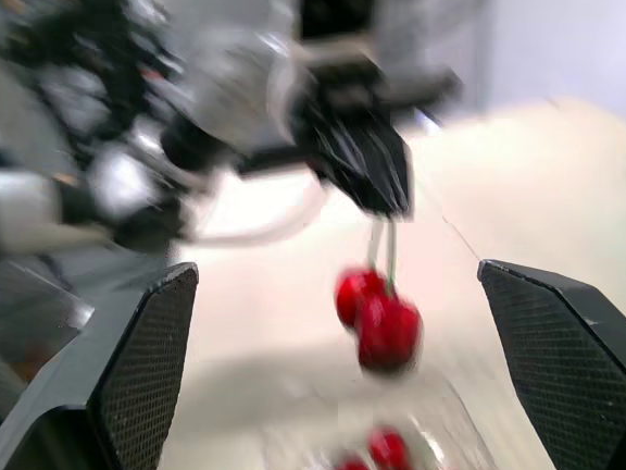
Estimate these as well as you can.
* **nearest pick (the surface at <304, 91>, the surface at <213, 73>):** surface at <304, 91>
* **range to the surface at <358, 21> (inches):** 8.0
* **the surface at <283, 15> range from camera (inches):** 7.8
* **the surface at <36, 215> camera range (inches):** 13.0
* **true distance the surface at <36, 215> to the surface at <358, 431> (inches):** 12.6
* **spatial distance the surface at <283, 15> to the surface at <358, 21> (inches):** 1.4
